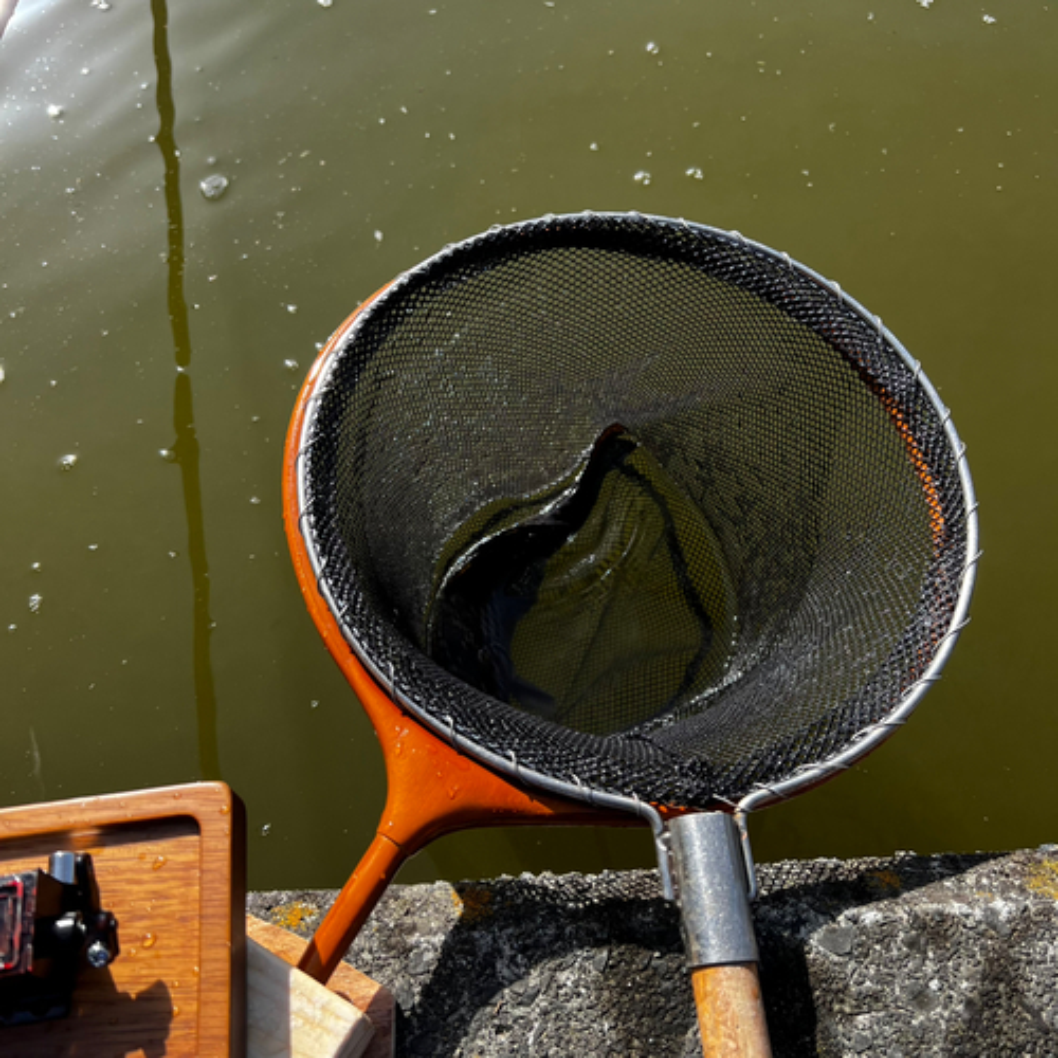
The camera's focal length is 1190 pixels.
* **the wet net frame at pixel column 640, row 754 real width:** 29 cm
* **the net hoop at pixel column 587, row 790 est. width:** 26 cm
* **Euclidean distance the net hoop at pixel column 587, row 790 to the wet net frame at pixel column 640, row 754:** 6 cm
